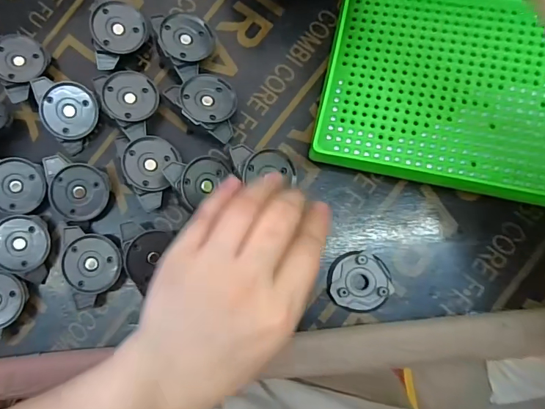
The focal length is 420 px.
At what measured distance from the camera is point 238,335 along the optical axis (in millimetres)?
196

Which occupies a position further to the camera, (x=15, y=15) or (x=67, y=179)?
(x=15, y=15)

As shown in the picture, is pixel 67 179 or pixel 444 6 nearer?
pixel 67 179

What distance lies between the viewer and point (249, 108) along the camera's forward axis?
327mm

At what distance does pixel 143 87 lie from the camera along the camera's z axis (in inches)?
12.15

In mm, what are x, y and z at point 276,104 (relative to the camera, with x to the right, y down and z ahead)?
(1, -77, 329)

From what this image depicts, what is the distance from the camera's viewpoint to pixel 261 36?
1.100ft

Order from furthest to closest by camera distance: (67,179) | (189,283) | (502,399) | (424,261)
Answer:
(502,399), (424,261), (67,179), (189,283)

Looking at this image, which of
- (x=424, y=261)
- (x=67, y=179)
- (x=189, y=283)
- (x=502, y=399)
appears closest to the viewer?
(x=189, y=283)

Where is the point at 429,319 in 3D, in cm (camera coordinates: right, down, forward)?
(10.4, 7.9, 31.4)

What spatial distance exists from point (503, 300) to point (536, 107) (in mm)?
133

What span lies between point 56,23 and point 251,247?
270mm

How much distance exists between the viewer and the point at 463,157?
1.050 ft

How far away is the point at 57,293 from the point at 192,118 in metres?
0.17

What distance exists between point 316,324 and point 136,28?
0.861 ft

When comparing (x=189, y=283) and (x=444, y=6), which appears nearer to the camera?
(x=189, y=283)

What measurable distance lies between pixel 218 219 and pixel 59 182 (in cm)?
14.4

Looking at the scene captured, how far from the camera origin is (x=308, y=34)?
337mm

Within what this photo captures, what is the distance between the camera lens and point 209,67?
1.070 ft

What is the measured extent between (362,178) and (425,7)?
0.13m

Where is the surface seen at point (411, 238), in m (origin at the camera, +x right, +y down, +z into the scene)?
(0.094, 0.024, 0.321)

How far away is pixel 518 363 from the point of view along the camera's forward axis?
3.239 ft

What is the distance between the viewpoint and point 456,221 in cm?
32.6
